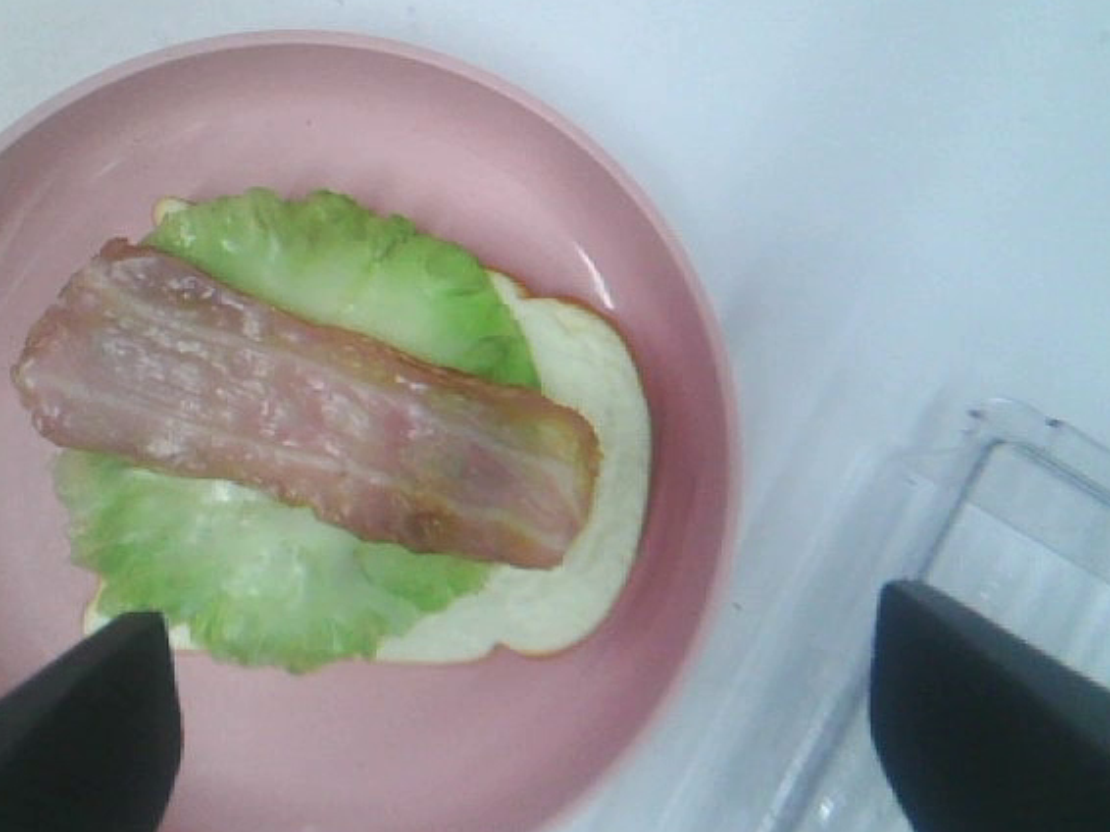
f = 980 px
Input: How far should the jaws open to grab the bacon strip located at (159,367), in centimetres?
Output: 4.2 cm.
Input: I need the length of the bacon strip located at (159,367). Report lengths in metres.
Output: 0.134 m.
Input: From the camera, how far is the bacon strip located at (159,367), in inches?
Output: 9.0 in.
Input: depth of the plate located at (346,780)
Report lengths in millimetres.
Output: 258 mm.
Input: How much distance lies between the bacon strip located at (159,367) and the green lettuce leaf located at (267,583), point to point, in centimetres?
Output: 5.6 cm.
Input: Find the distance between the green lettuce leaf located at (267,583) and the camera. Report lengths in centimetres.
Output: 23.3 cm.
